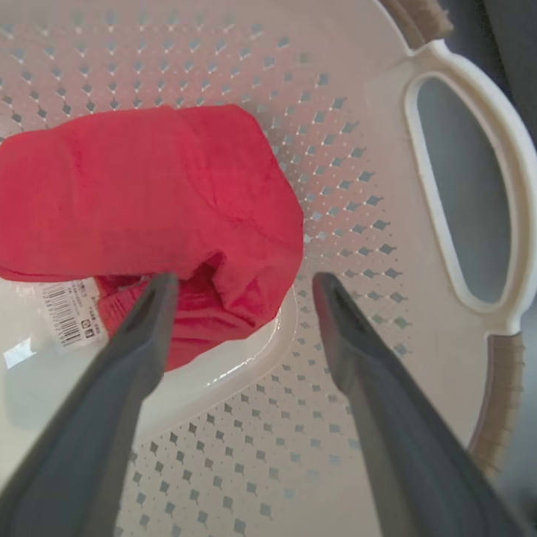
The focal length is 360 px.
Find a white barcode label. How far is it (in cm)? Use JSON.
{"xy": [68, 297], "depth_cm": 21.5}
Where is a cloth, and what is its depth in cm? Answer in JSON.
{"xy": [121, 196], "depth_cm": 16.8}
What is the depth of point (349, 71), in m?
0.154
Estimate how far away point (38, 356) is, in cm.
20.7
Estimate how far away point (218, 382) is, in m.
0.236
